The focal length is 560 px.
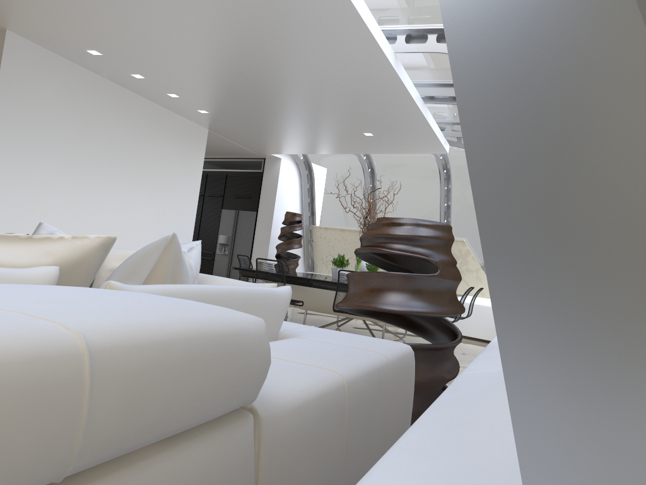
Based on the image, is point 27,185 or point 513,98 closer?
point 513,98

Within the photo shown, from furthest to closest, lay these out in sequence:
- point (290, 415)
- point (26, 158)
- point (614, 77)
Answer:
point (26, 158) > point (290, 415) > point (614, 77)

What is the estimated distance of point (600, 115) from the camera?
0.40 m

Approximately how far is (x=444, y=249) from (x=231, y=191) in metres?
9.42

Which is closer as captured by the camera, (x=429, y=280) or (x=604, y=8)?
(x=604, y=8)

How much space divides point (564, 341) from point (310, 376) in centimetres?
99

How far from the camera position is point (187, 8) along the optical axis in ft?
15.3

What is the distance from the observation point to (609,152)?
1.29ft

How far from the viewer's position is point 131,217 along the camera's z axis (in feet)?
25.7

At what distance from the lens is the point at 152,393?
0.68 m

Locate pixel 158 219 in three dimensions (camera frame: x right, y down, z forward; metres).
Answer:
(-2.47, -0.35, 8.39)

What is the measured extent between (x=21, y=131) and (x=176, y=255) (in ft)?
18.2

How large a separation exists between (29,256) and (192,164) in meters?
8.05

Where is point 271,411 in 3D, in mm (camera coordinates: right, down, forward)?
(-97, 319, 1058)

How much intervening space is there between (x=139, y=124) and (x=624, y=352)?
26.5ft

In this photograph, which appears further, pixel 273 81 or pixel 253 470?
pixel 273 81

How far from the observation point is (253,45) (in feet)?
17.3

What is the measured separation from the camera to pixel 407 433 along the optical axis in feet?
3.63

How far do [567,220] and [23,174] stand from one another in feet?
22.2

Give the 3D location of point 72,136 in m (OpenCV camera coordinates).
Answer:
(-3.01, -1.28, 6.73)

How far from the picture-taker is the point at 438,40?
17.3 feet

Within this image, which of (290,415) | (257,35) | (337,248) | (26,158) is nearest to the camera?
(290,415)

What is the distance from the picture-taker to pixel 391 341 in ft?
7.28
